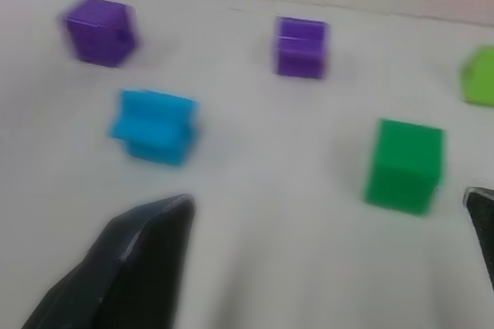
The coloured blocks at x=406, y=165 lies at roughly 16 centimetres from the camera.
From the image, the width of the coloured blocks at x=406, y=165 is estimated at 3 centimetres.
